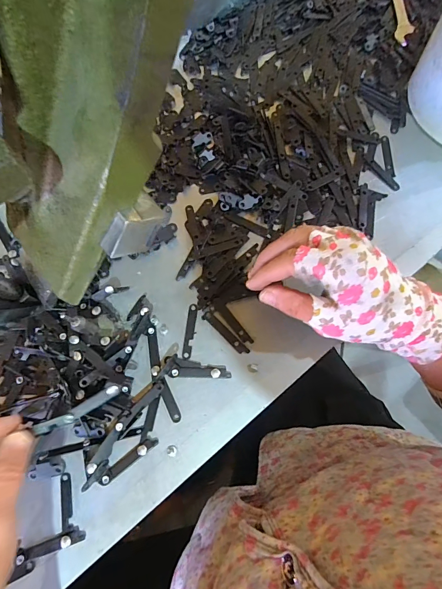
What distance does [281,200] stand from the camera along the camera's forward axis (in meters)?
0.360

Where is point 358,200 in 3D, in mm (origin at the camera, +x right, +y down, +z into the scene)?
(144, -98, 363)

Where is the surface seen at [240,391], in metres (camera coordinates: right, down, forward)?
(0.017, 0.088, 0.312)

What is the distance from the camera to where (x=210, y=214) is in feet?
1.183

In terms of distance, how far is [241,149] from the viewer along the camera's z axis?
37.6 cm

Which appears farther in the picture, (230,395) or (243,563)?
(230,395)

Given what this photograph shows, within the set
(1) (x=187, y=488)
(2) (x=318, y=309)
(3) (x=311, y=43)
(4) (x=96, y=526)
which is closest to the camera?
(2) (x=318, y=309)

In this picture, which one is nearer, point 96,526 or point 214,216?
point 96,526

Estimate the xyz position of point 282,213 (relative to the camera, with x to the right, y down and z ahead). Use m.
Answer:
(0.063, -0.084, 0.358)

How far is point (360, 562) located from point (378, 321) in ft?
0.487

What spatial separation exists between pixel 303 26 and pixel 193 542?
62.0 cm

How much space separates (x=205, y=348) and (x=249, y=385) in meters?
0.052

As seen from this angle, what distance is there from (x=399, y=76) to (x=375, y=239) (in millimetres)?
213

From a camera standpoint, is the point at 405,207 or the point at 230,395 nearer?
the point at 230,395

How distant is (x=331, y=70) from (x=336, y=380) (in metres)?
0.395

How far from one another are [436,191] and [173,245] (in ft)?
0.939

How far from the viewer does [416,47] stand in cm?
41.3

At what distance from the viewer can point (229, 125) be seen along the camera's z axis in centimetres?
38.3

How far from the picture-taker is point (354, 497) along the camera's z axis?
250 mm

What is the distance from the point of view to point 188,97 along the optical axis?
40.7cm

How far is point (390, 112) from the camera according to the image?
397 millimetres

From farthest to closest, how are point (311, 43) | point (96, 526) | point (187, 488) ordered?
point (187, 488) → point (311, 43) → point (96, 526)

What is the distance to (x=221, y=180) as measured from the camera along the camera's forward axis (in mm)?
367
